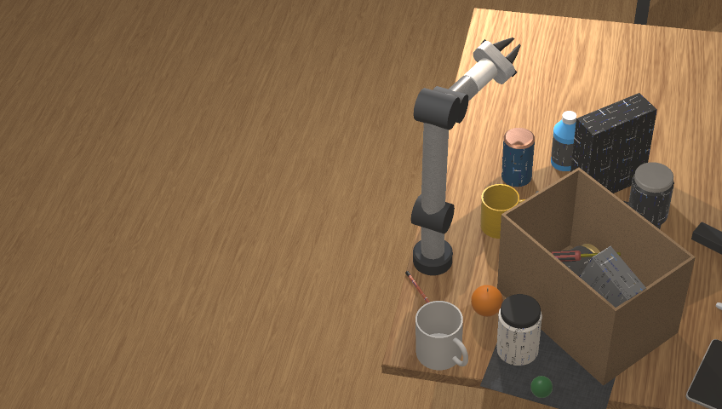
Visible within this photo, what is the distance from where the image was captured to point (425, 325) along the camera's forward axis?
7.728ft

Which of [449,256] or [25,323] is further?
[25,323]

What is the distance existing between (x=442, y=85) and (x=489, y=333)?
1942 mm

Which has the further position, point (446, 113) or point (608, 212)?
point (608, 212)

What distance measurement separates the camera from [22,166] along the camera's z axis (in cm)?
402.0

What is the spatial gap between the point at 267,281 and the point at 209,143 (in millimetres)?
650

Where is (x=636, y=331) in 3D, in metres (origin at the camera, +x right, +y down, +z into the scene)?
(0.504, 0.231, 2.236)

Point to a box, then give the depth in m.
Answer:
[615,141], 2.512 m

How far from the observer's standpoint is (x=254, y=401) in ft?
10.92

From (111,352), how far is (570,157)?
1510 mm

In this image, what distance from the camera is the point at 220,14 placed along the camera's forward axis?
14.912ft

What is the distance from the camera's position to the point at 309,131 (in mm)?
4077

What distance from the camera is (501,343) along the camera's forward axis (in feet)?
7.56

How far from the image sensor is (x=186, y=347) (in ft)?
11.38

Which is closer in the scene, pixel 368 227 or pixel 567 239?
pixel 567 239

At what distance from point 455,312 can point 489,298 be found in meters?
0.10

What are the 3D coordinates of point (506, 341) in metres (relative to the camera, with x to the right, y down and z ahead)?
(0.271, 0.255, 2.283)

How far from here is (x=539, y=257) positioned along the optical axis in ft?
7.42
